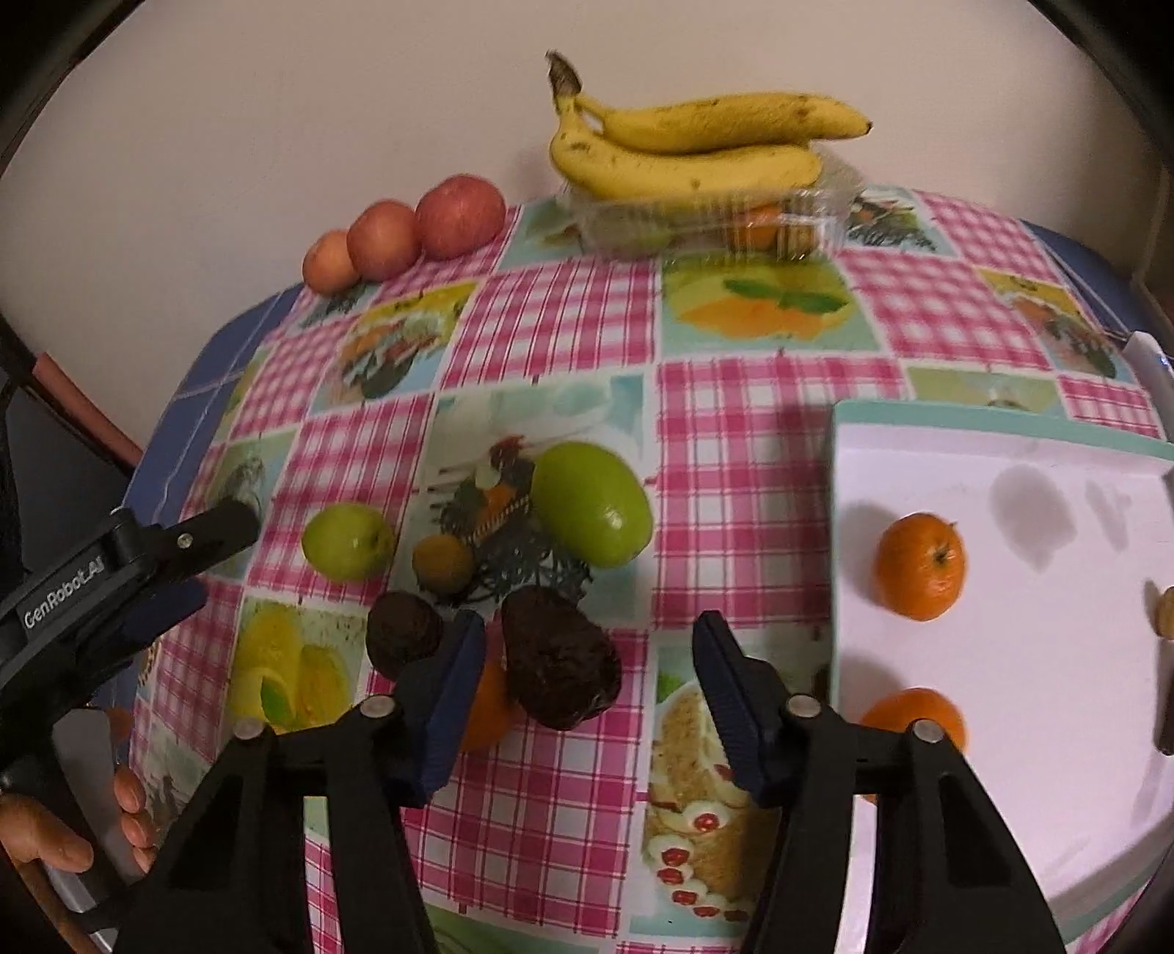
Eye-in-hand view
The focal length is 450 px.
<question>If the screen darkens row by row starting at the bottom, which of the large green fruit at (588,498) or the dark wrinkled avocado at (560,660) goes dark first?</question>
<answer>the dark wrinkled avocado</answer>
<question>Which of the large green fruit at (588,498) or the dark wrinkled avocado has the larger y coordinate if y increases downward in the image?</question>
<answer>the dark wrinkled avocado</answer>
